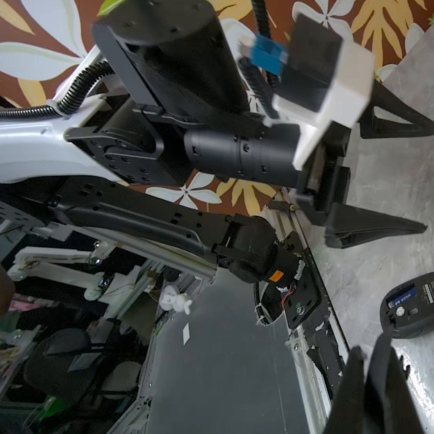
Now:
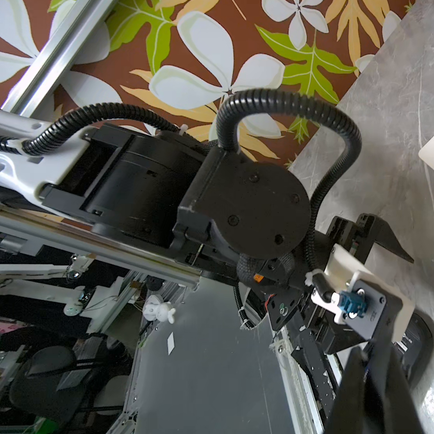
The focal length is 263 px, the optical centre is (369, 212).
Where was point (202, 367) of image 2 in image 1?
[217, 359]
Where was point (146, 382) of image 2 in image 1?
[161, 370]
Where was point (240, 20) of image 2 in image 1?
[271, 27]
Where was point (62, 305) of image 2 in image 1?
[82, 289]
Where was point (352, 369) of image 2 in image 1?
on the gripper
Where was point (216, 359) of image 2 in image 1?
[231, 352]
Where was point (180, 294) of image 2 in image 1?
[196, 287]
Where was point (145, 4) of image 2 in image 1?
hidden
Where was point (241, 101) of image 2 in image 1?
moved
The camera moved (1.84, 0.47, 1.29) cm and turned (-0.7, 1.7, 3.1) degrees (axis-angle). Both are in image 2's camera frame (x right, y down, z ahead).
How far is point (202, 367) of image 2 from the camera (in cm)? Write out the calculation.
Same point in image 1: (217, 359)
Lens distortion: small, but non-square pixels can throw off triangulation
Depth by eye ≈ 51.7 cm
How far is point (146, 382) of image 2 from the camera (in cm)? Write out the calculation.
Same point in image 1: (161, 370)
Lens distortion: small, but non-square pixels can throw off triangulation
Depth by eye ≈ 63.4 cm
